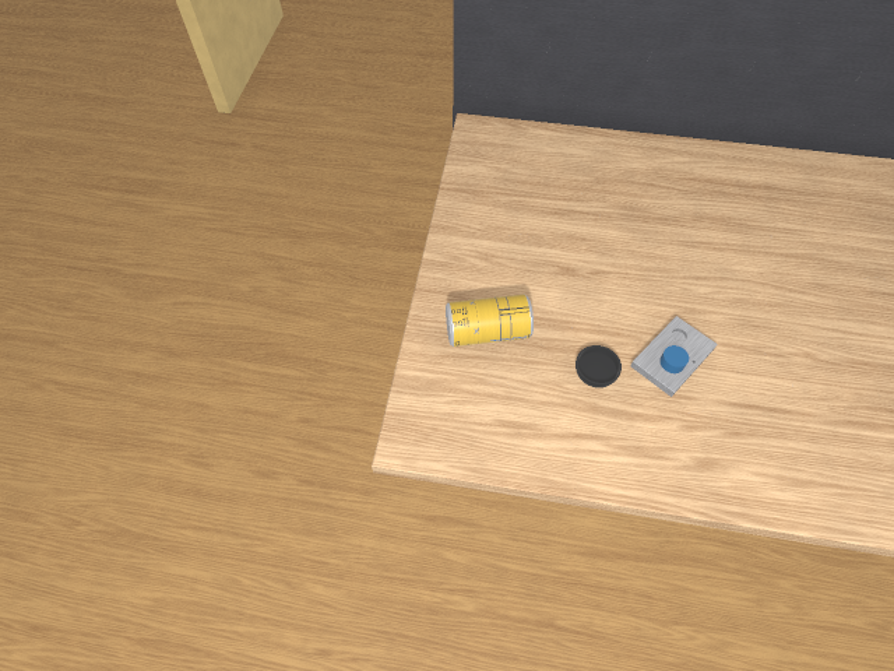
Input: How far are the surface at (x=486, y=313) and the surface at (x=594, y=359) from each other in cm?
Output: 17.6
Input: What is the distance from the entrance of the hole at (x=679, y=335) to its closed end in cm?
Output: 0.7
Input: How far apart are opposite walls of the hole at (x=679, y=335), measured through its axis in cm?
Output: 2.3
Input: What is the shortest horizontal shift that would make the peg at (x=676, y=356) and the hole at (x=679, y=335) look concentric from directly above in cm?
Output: 5.1
